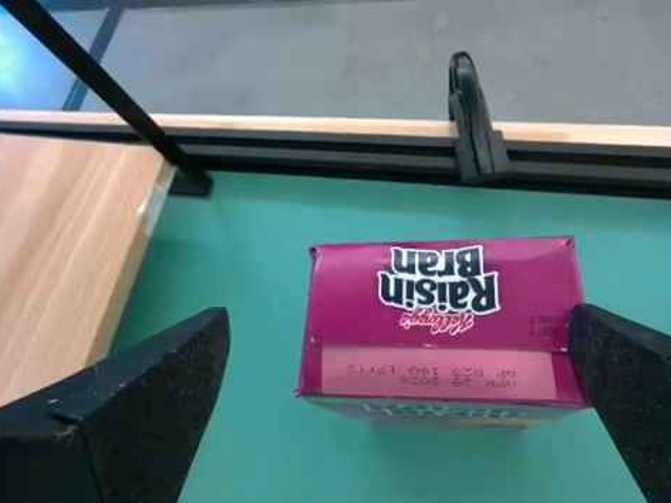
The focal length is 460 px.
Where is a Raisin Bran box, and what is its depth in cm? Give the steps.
Position in the image: (439, 323)
Edge pixels: (304, 337), (567, 331)
Size in pixels = √((567 - 304)² + (337 - 331)²) = 263 px
Real size ≈ 5.9 cm
Depth = focal length · real size / size in pixels = 460 · 5.9 / 263 = 10.3 cm
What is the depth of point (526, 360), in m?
0.100
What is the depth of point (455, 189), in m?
0.254
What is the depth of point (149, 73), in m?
1.400
